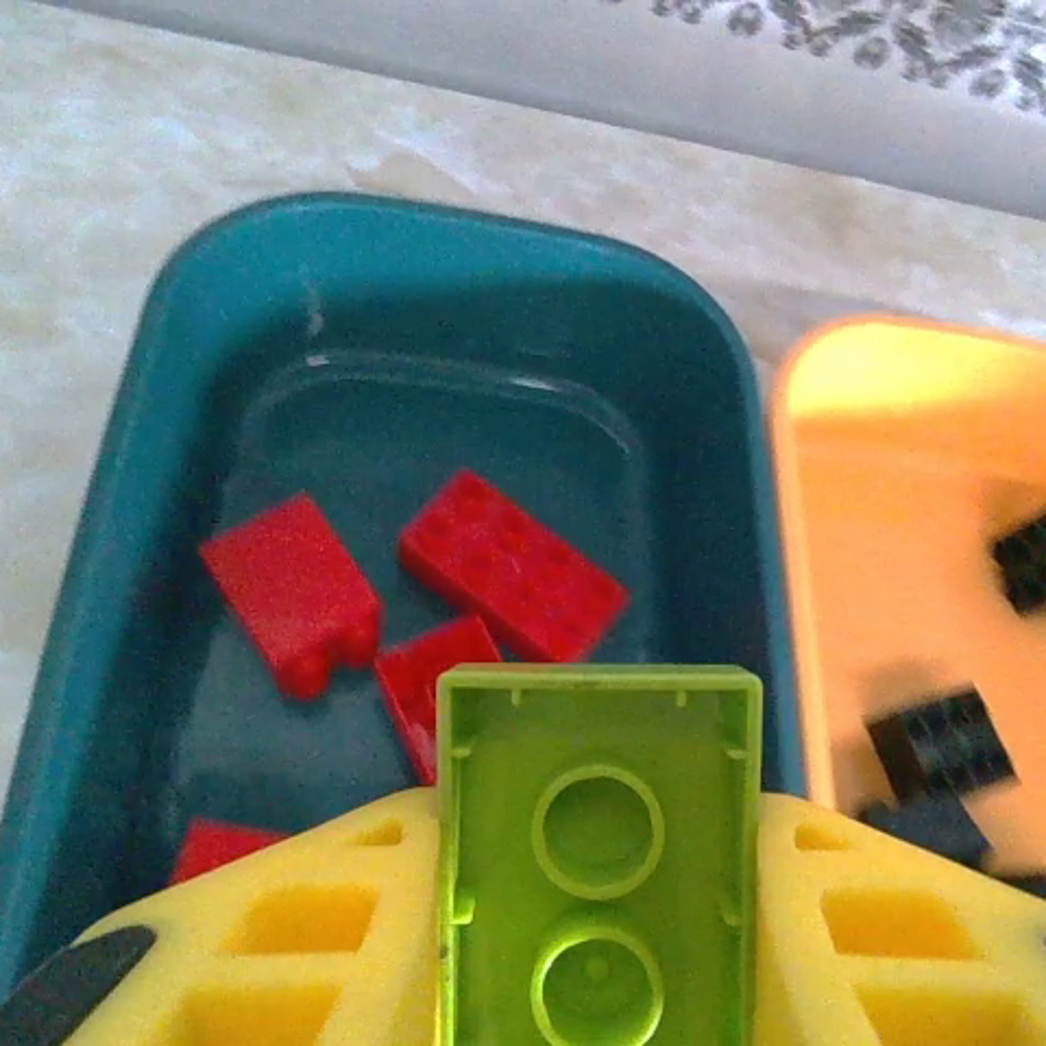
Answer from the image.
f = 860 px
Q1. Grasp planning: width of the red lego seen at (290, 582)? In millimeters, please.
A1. 32 millimeters or so.

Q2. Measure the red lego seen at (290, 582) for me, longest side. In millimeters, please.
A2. 46 millimeters end to end.

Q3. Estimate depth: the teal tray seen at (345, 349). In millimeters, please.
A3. Its depth is about 280 millimeters.

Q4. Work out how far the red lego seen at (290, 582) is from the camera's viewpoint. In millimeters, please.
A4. The camera is 222 millimeters from the red lego seen at (290, 582).

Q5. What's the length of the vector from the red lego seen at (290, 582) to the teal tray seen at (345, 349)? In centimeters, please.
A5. Estimated: 9.3 centimeters.

